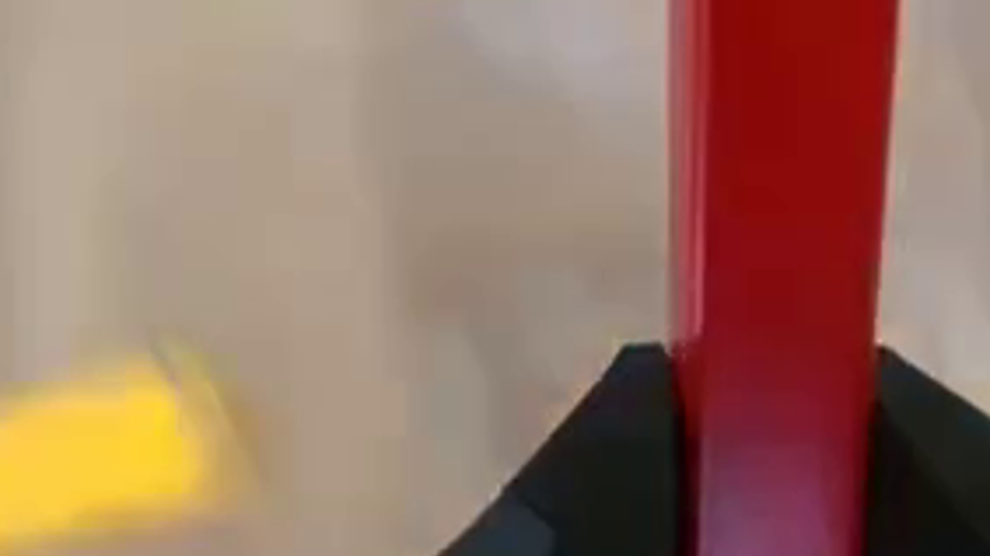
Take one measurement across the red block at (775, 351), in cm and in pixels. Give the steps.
True size ≈ 1.5 cm
Edge pixels: (676, 351), (872, 351)
Size in pixels = 872 - 676 = 196 px
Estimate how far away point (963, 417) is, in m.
0.085
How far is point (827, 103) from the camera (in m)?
0.079
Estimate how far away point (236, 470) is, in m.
0.255
